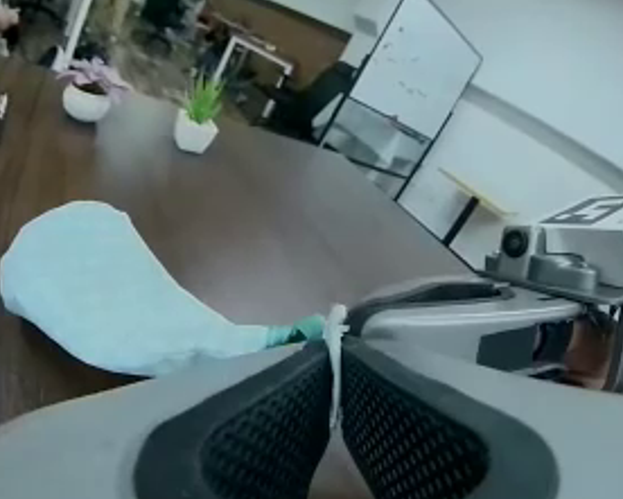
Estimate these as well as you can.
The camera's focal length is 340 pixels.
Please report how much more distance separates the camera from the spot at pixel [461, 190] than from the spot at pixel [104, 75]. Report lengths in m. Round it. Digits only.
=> 2.4
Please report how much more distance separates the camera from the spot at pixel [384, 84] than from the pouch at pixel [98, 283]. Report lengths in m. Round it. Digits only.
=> 2.0
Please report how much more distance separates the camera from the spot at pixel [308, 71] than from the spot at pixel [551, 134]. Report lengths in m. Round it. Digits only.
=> 1.7
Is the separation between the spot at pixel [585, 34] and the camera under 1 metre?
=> nope
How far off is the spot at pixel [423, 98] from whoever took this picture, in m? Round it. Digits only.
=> 2.4
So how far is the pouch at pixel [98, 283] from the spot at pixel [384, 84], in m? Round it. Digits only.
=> 2.4
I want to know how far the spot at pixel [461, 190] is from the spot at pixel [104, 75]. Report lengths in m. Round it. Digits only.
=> 2.9
